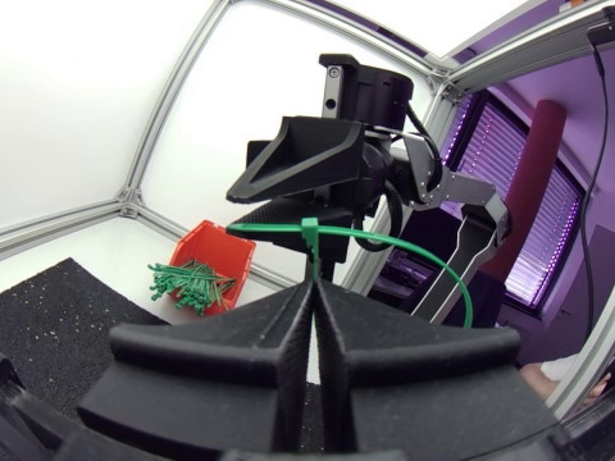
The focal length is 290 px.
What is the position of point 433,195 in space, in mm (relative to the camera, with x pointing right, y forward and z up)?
(123, 264, 33)

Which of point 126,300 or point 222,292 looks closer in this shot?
point 126,300

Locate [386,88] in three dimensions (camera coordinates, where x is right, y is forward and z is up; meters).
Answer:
(0.065, 0.213, 0.116)

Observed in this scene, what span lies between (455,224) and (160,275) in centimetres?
196.6

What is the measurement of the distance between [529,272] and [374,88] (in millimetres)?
3589

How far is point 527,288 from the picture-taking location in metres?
2.710

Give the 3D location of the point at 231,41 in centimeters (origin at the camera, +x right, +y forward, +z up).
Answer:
(-22.4, 68.6, 53.8)

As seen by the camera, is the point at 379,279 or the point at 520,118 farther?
the point at 520,118

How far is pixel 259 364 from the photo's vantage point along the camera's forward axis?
0.039 metres

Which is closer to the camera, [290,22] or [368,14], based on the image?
[368,14]

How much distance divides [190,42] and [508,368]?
0.904 meters

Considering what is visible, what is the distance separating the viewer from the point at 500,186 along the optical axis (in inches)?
98.91

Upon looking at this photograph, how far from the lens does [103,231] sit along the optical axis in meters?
0.596

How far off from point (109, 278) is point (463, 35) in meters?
0.919

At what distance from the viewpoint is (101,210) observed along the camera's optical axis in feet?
1.995

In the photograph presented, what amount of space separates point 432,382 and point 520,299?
12.425 feet

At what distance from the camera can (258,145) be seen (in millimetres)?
210

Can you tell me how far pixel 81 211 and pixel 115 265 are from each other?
0.593 feet

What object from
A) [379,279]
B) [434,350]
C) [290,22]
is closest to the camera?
[434,350]

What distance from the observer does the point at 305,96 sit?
731mm

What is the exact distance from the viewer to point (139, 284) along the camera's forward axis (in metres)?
0.505

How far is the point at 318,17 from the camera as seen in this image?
65.3 centimetres

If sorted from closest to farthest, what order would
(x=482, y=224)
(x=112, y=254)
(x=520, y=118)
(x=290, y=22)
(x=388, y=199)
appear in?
(x=388, y=199) → (x=482, y=224) → (x=112, y=254) → (x=290, y=22) → (x=520, y=118)
